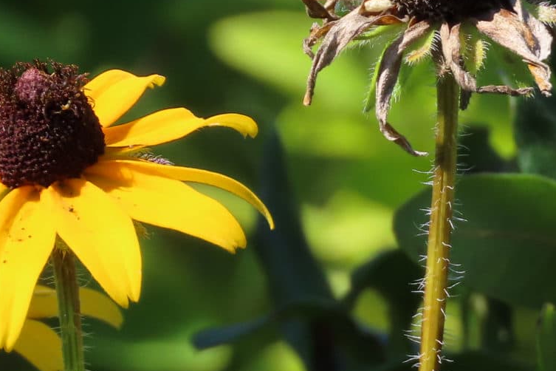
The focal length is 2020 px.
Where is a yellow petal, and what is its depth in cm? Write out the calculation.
Position in the image: (186, 177)
Edge pixels: (93, 164), (268, 210)
Apparent size = √((268 − 93)² + (210 − 164)²) = 181 px
True size ≈ 2.2 cm
Distance from the camera = focal length × true size / apparent size = 2020 × 2.2 / 181 = 24.6 cm
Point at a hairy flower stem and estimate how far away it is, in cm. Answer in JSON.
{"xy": [433, 326], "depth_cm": 24.1}
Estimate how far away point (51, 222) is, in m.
0.243
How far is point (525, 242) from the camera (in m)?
0.282
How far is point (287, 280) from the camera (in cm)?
33.2
